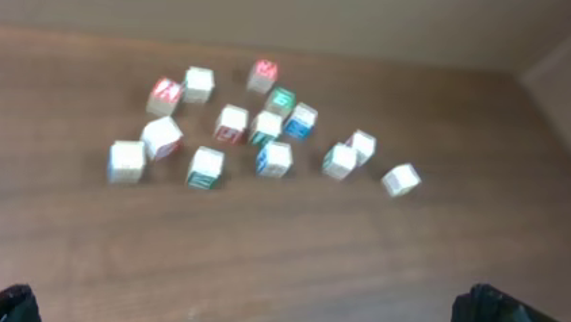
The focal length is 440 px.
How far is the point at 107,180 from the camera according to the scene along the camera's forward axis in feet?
1.471

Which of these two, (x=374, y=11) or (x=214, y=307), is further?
(x=374, y=11)

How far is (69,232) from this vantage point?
0.404m

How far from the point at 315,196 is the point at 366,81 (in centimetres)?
27.5

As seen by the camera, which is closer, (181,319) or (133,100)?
(181,319)

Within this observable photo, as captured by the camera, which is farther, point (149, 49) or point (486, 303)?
point (149, 49)

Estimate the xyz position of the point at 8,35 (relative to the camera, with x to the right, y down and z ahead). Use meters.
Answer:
(-0.329, -0.149, 0.494)

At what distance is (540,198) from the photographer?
76.7 centimetres

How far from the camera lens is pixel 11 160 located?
1.364 feet

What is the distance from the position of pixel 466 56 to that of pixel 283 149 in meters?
0.538

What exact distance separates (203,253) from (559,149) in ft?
2.528

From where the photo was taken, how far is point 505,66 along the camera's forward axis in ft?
3.170

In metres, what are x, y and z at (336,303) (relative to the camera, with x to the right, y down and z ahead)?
(0.054, 0.155, 0.486)

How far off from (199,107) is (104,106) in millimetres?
116

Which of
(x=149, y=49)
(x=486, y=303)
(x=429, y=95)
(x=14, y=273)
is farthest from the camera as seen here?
(x=429, y=95)

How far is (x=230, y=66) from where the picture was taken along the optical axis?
0.624 metres

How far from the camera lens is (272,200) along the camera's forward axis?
526 mm

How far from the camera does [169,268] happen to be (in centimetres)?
42.7

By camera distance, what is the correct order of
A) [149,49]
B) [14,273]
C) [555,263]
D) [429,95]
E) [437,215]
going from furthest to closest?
[429,95] → [555,263] → [437,215] → [149,49] → [14,273]

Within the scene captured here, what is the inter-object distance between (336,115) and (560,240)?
413mm

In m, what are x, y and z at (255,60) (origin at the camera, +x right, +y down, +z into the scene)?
(-0.047, -0.151, 0.654)

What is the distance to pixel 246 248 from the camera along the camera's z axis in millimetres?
476

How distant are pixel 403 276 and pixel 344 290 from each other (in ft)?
0.299
